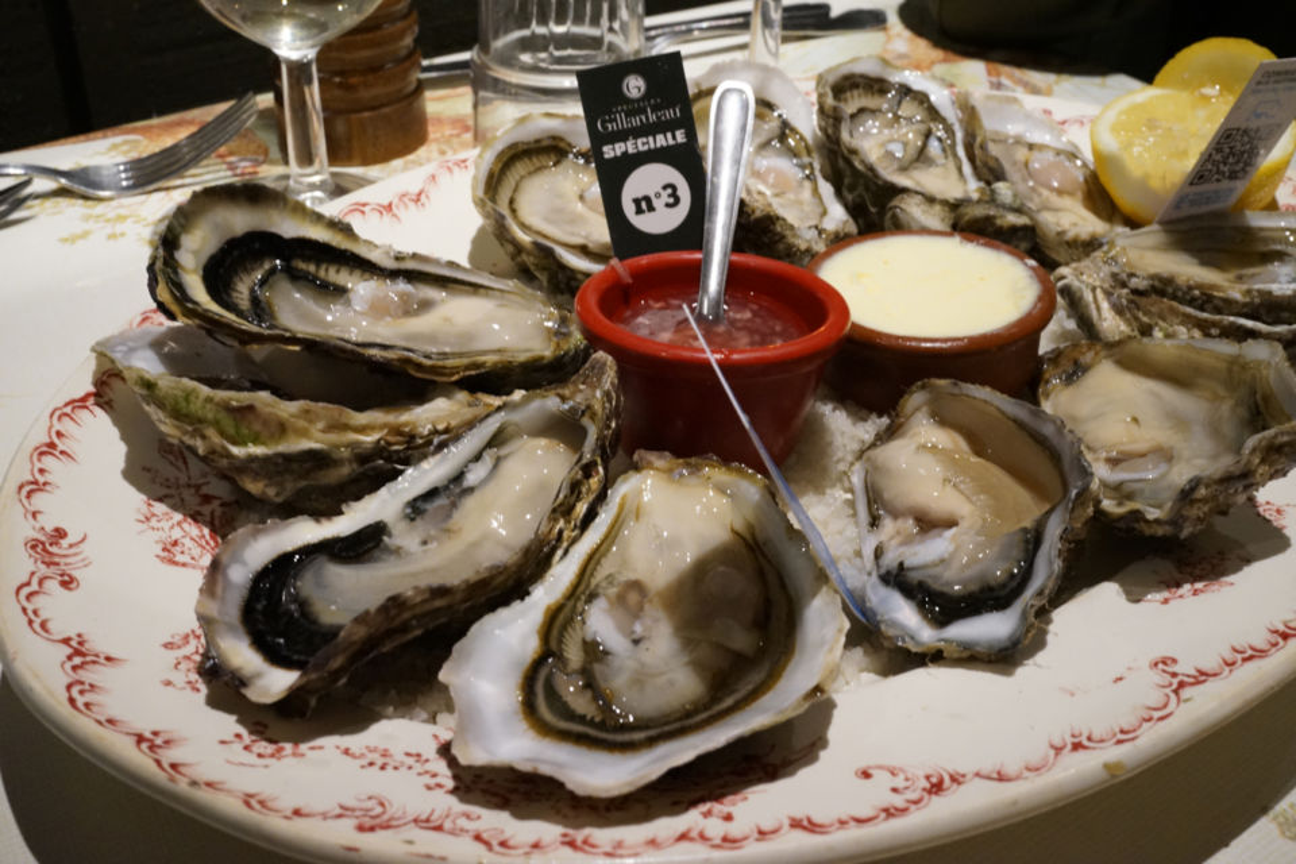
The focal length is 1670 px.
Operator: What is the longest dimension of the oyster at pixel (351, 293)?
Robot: 10.9 centimetres
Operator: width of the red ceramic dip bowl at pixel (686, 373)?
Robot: 5.9 centimetres
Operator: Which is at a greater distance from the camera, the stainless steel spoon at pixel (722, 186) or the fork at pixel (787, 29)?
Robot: The fork
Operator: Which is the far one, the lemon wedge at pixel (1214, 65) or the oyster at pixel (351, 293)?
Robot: The lemon wedge
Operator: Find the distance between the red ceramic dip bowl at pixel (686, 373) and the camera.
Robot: 39.7 centimetres
